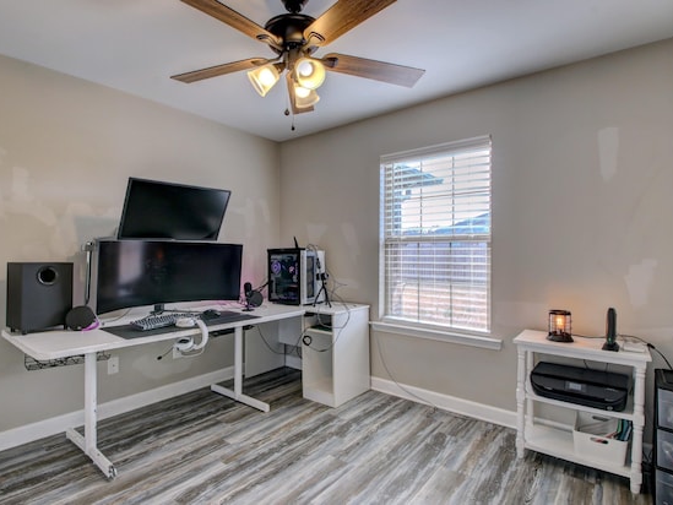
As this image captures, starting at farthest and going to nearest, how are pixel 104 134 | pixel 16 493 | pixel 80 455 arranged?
pixel 104 134, pixel 80 455, pixel 16 493

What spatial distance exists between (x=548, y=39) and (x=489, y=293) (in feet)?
5.31

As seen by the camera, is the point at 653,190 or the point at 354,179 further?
the point at 354,179

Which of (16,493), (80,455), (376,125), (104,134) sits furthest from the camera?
(376,125)

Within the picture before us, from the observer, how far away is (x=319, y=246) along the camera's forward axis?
12.5ft

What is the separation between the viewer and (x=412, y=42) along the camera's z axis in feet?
7.19

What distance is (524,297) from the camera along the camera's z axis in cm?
268

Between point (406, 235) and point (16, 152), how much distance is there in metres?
2.82

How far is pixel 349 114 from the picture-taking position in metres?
3.33

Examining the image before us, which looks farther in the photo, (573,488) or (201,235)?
(201,235)

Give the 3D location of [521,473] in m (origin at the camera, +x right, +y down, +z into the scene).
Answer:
(1.03, 1.24, 2.19)

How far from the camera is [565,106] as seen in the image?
8.24 feet

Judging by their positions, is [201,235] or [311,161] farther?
[311,161]

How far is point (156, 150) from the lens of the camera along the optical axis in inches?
119

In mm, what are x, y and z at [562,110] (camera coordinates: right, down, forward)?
(1447, -912, 2527)

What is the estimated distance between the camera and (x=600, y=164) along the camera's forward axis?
2.41 metres

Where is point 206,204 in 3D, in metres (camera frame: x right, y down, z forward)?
(-1.03, -0.38, 2.95)

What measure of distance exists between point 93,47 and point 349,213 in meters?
2.25

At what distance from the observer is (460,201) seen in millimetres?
2957

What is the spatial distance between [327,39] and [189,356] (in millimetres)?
2726

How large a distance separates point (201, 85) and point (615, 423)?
3438 millimetres

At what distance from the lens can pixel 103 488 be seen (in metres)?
1.94

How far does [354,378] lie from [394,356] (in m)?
0.38
